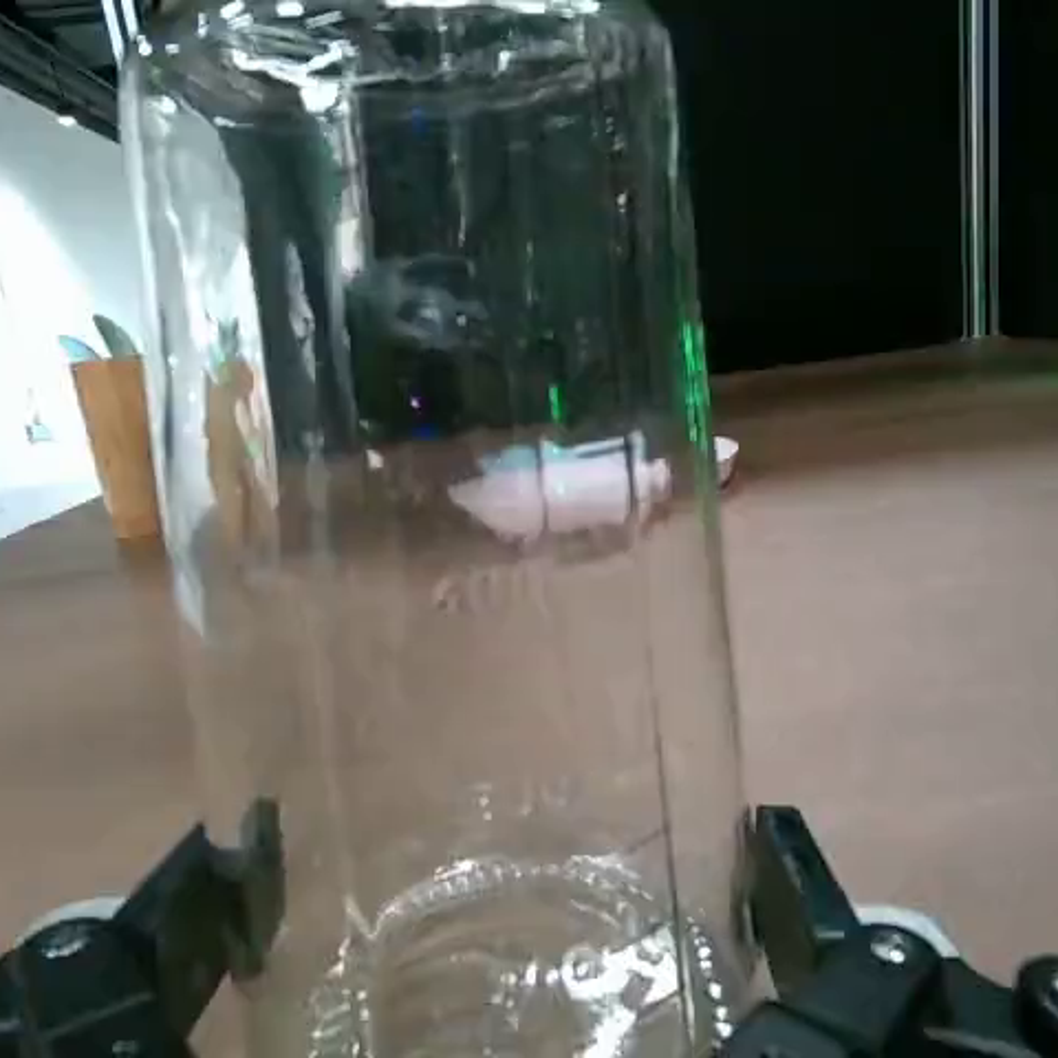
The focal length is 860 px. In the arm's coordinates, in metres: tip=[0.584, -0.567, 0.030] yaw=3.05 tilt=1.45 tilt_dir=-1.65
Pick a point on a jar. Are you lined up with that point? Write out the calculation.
Jar: pixel (430, 505)
Spot straight below the gripper: (537, 956)
Gap right in the picture ~ 0.001 m
Gap up in the picture ~ -0.025 m, ignoring height (the point only appears above the landing spot because of the viewpoint)
Picture right, in the arm's axes = (cos(yaw), sin(yaw)) = (cos(3.05), sin(3.05)) = (-0.996, 0.091)
Picture up, in the arm's axes = (-sin(yaw), cos(yaw)) = (-0.091, -0.996)
Move = gap right * picture right + gap up * picture up = 0.001 * (-0.996, 0.091) + (-0.025) * (-0.091, -0.996) = (0.001, 0.025) m
Target = tip + move = (0.584, -0.567) + (0.001, 0.025) = (0.585, -0.542) m
Length of the move = sqrt(0.001**2 + 0.025**2) = 0.025 m
Lined up (within 0.02 m)? 0.025 >= 0.02, so no
